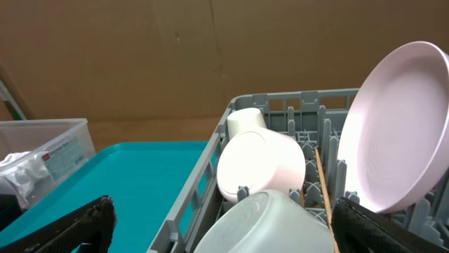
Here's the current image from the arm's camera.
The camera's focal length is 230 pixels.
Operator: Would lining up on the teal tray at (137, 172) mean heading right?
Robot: no
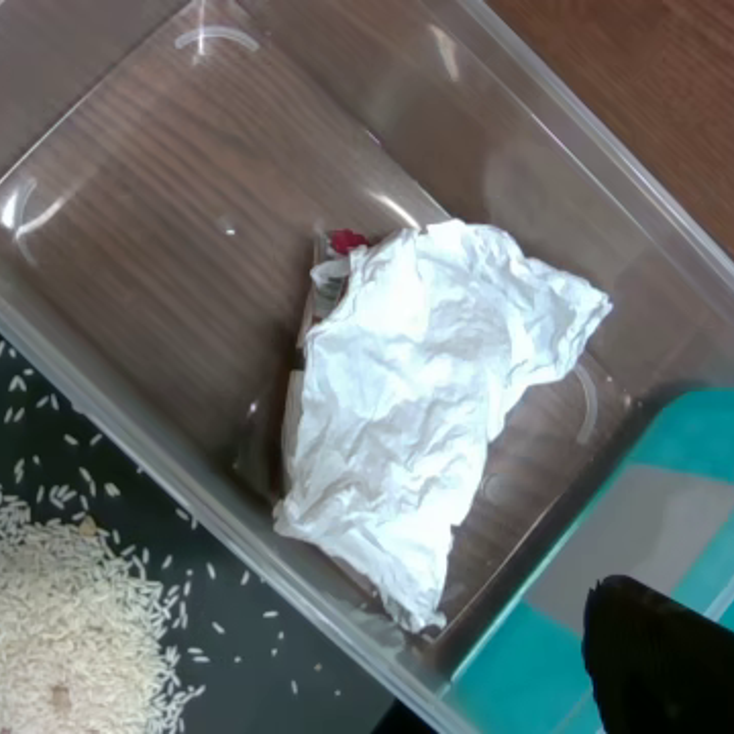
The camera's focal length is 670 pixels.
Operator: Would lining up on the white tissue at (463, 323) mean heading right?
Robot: yes
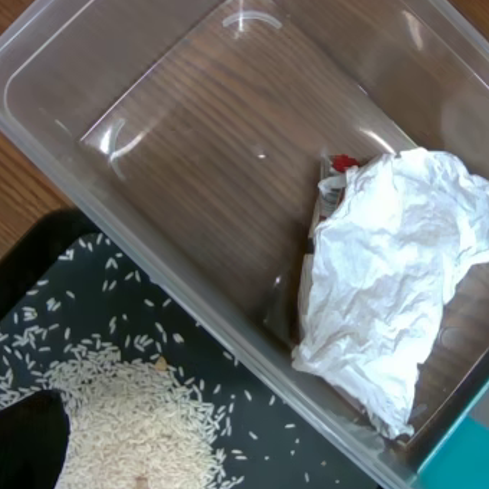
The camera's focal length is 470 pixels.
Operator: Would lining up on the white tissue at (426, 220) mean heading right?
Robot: yes
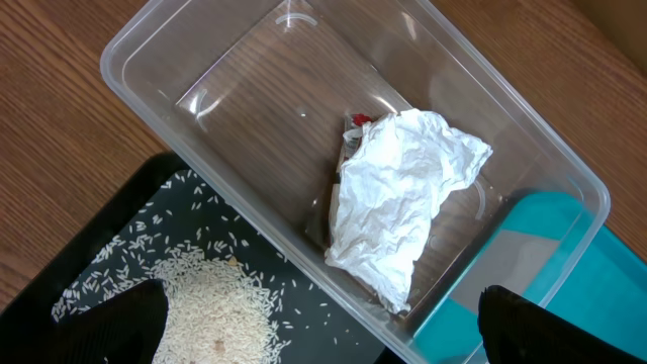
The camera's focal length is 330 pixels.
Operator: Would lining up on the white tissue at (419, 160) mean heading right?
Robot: yes
